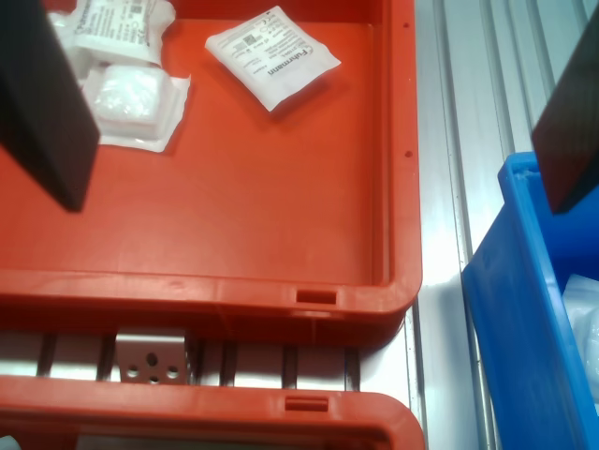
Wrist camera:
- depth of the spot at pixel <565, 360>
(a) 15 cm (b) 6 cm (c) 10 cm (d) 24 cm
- d
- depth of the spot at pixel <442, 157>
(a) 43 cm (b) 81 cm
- a
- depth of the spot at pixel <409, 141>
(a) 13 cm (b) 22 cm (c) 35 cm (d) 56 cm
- c
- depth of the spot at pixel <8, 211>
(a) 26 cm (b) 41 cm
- b
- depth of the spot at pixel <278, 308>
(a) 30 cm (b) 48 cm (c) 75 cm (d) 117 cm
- a
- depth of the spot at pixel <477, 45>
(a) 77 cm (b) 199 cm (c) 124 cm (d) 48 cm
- d
